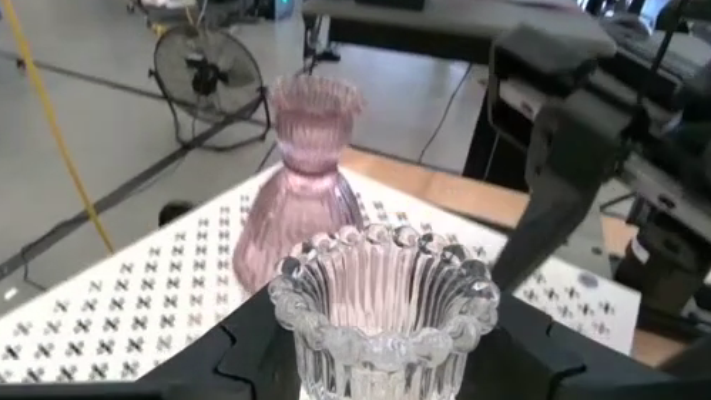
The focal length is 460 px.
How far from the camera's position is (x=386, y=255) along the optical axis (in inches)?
3.99

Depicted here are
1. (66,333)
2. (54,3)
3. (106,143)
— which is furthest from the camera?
(54,3)

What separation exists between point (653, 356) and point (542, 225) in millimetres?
311

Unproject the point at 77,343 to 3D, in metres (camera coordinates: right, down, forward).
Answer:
(-0.109, 0.057, 0.173)

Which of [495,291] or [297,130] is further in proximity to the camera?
[297,130]

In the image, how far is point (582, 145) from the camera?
158 millimetres

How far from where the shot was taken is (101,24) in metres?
3.68

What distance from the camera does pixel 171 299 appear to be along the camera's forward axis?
199mm

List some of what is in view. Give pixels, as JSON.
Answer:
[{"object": "clear glass holder", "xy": [382, 330]}, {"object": "pink glass holder", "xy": [305, 182]}]

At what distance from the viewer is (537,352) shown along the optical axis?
66 mm

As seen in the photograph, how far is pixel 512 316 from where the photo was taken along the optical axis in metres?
0.08

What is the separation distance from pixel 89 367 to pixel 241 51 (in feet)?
7.09

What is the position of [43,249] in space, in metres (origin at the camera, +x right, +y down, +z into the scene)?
(-1.102, 0.176, 1.540)

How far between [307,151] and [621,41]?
88.1cm

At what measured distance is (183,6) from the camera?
13.097 feet

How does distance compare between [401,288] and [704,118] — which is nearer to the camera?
[401,288]

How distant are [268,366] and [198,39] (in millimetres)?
2316

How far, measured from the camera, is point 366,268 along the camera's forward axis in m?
0.10
